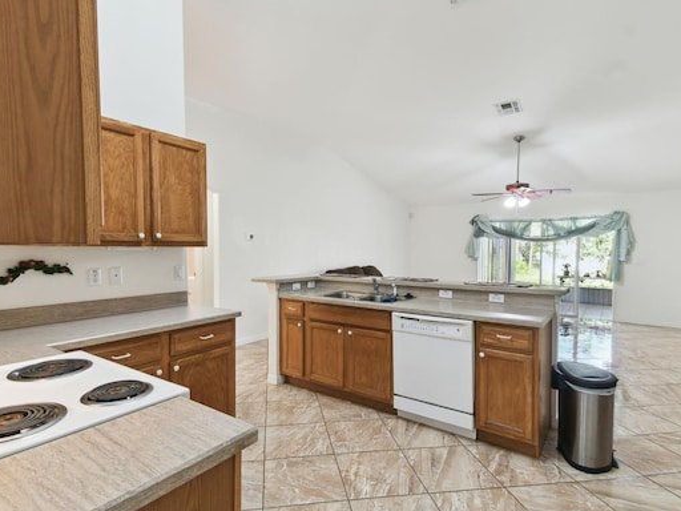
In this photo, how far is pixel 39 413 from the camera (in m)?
0.98

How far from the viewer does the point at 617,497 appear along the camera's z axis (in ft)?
6.86

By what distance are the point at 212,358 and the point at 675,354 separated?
5.51 m

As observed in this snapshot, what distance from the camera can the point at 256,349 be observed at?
16.2 ft

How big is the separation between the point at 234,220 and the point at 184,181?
235 cm

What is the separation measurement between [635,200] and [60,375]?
8135 millimetres

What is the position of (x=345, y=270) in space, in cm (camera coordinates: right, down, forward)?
(7, 26, 655)

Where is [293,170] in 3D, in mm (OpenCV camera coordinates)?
(-749, -1329, 5886)

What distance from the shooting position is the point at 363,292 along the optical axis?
3734 millimetres

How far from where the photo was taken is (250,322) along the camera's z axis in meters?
5.19

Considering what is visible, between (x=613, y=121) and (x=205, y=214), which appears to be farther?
(x=613, y=121)

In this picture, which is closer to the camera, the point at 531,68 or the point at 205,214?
the point at 205,214

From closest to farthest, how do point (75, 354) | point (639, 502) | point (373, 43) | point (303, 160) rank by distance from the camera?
point (75, 354) → point (639, 502) → point (373, 43) → point (303, 160)

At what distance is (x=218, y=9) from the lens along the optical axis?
3.09m

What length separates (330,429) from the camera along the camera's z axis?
9.25ft

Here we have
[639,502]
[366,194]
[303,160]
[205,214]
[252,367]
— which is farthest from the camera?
[366,194]

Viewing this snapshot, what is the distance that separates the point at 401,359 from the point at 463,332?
56 centimetres

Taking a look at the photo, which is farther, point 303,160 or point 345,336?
point 303,160

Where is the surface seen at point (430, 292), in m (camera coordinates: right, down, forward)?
(0.79, 0.32, 3.37)

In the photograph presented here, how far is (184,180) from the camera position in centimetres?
264

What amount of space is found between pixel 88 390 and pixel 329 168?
229 inches

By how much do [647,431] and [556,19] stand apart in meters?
3.27

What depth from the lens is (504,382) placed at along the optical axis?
8.17 feet
